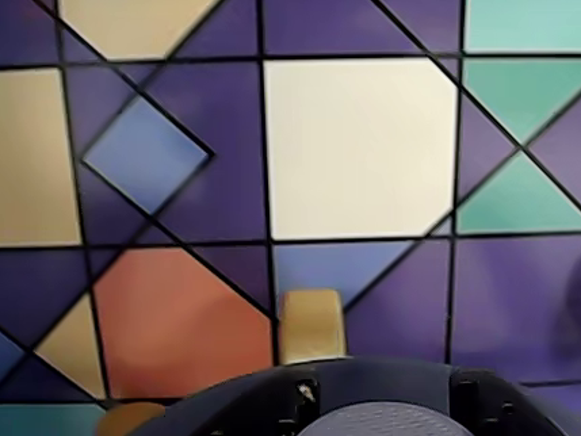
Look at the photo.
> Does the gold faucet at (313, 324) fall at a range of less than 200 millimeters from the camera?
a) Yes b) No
b
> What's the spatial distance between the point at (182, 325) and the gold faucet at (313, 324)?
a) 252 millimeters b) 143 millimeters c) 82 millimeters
c
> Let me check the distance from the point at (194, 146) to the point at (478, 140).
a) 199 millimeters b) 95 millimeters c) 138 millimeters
b
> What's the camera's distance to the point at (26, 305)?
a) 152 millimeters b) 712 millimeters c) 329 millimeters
c
